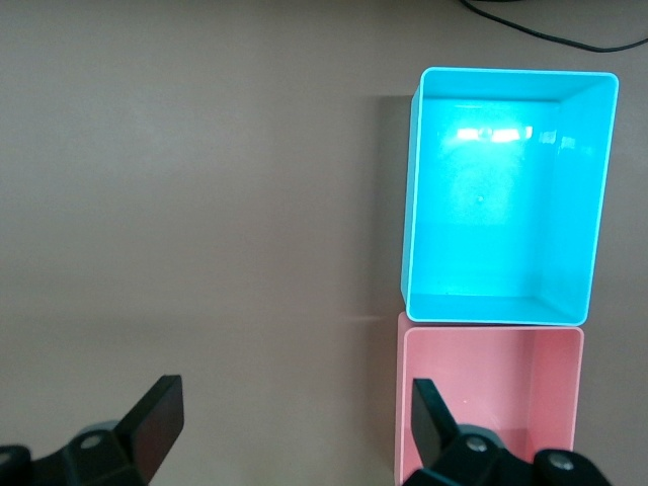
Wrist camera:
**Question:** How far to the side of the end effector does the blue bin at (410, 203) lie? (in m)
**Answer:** Right 0.129 metres

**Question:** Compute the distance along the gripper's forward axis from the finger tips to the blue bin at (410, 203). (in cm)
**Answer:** 38.0 centimetres

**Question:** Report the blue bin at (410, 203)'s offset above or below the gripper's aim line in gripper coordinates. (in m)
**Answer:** Up 0.073 metres

